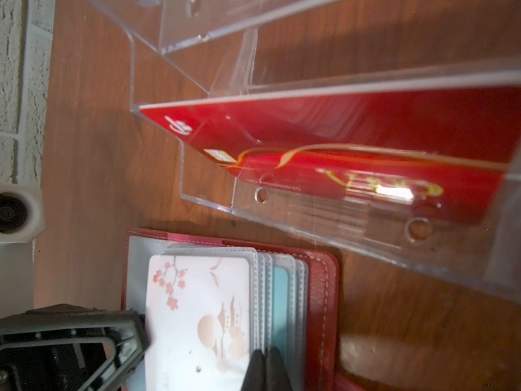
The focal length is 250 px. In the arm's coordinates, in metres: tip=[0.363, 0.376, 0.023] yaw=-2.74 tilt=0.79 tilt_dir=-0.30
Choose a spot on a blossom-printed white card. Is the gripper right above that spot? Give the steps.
Blossom-printed white card: at (199, 287)
Spot straight below the gripper: (286, 347)
Offset right in the image: about -0.029 m
Offset up in the image: about 0.023 m
Image right, in the arm's axes = (cos(yaw), sin(yaw)) = (cos(-2.74), sin(-2.74)) = (-0.920, -0.391)
Image up, in the arm's axes = (-sin(yaw), cos(yaw)) = (0.391, -0.920)
Move = offset right * image right + offset up * image up = -0.029 * (-0.920, -0.391) + 0.023 * (0.391, -0.920) = (0.036, -0.010) m
Target = tip + move = (0.363, 0.376) + (0.036, -0.010) = (0.399, 0.366) m
Length of the move = sqrt(0.036^2 + (-0.010)^2) = 0.037 m
Lined up (within 0.02 m)? 0.037 >= 0.02, so no
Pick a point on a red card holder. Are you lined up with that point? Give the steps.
Red card holder: at (321, 338)
Spot straight below the gripper: (286, 347)
Offset right in the image: about 0.018 m
Offset up in the image: about 0.009 m
Image right, in the arm's axes = (cos(yaw), sin(yaw)) = (cos(-2.74), sin(-2.74)) = (-0.920, -0.391)
Image up, in the arm's axes = (-sin(yaw), cos(yaw)) = (0.391, -0.920)
Move = offset right * image right + offset up * image up = 0.018 * (-0.920, -0.391) + 0.009 * (0.391, -0.920) = (-0.013, -0.015) m
Target = tip + move = (0.363, 0.376) + (-0.013, -0.015) = (0.350, 0.361) m
Length of the move = sqrt((-0.013)^2 + (-0.015)^2) = 0.01985 m
Lined up (within 0.02 m)? 0.01985 < 0.02, so yes
